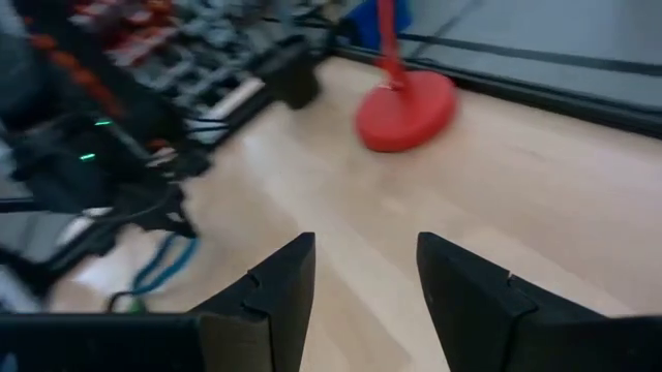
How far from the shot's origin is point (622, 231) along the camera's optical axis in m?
0.265

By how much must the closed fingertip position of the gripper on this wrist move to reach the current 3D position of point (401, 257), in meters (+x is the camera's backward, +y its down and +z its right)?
(-0.229, 0.052, 0.059)

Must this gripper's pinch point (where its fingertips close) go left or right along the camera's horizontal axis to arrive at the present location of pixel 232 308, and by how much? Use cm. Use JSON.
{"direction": "left", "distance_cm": 2.9}

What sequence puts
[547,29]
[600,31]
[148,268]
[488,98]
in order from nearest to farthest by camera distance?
1. [488,98]
2. [148,268]
3. [600,31]
4. [547,29]

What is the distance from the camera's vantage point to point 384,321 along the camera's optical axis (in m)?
0.304

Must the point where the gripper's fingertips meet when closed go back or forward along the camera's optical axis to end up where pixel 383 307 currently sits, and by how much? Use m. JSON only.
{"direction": "forward", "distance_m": 0.204}

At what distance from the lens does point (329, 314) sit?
33.2 centimetres

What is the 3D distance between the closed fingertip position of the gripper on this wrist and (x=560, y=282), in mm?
235

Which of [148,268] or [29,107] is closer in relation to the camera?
[29,107]

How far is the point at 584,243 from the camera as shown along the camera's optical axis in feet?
0.893

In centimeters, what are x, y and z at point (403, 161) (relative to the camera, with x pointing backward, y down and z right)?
(-42.3, -3.3, 9.0)

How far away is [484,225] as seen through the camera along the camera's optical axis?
12.62 inches

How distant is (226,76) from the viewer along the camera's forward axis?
2.055m

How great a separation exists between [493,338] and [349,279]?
0.958 feet

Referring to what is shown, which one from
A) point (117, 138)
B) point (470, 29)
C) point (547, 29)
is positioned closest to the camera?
point (117, 138)

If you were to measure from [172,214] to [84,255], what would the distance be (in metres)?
0.351

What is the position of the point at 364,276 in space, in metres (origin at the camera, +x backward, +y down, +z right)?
(-0.343, 0.091, 0.033)

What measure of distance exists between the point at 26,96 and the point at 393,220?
1.260 feet

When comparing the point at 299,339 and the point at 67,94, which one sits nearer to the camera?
the point at 299,339

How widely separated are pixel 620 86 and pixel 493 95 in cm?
129.9

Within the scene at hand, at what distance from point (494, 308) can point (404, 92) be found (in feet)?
1.410

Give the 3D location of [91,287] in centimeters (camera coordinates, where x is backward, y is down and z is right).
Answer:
(-55.3, 16.7, -40.3)

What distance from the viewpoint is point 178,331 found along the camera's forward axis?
0.035 metres

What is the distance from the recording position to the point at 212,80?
6.607 feet

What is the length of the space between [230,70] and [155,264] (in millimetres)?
1795

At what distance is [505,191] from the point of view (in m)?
0.334

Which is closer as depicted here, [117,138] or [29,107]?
[29,107]
